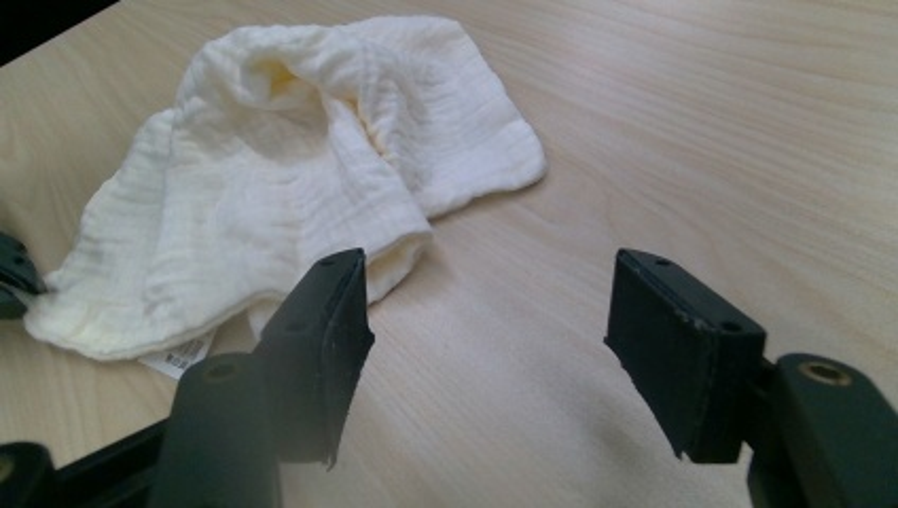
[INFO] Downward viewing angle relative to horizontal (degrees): 53
